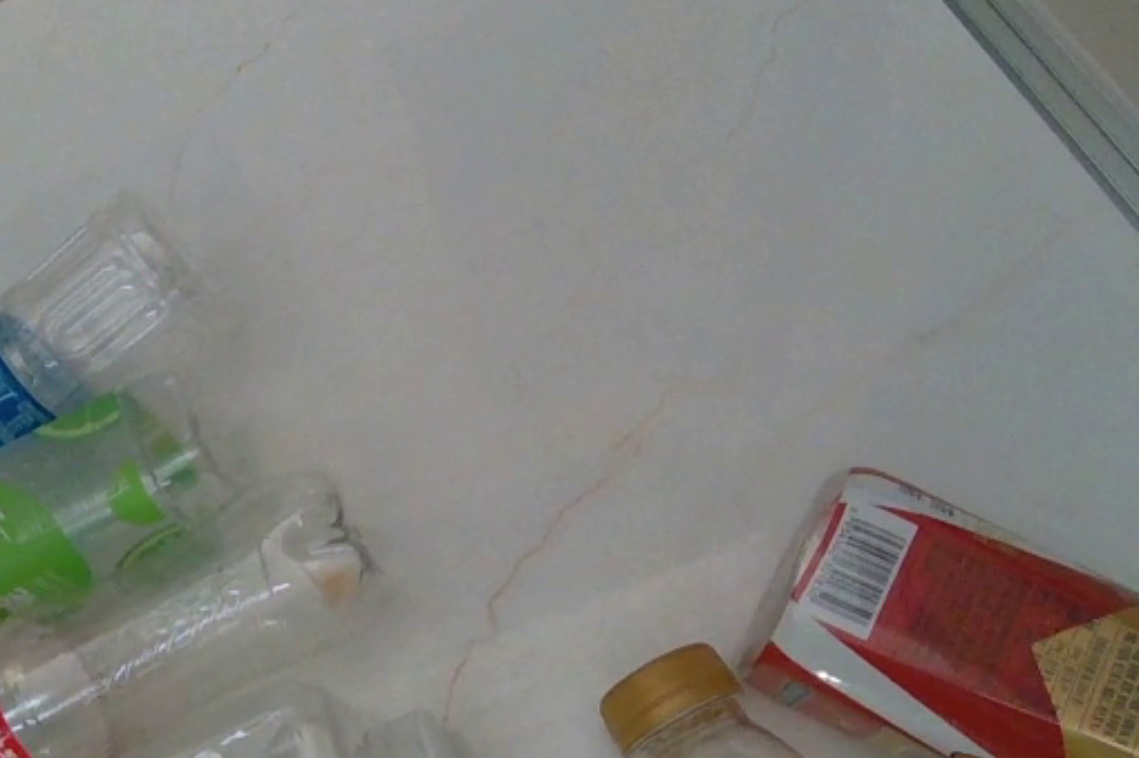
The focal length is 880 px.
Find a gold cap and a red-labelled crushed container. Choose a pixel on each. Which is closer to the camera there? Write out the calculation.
Gold cap: pixel (672, 698), depth ≈ 25.0 cm
Red-labelled crushed container: pixel (972, 616), depth ≈ 22.2 cm
Comparison: 22.2 < 25.0
Closer to the camera: red-labelled crushed container
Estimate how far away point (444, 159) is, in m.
0.383
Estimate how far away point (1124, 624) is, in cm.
21.5
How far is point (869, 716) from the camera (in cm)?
23.1
